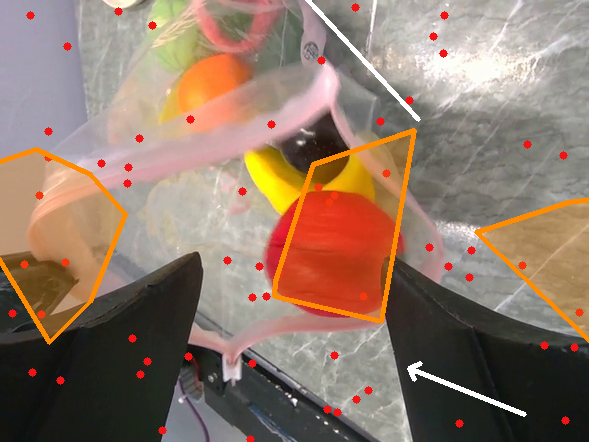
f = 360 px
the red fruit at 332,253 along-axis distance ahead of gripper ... 0.010 m.
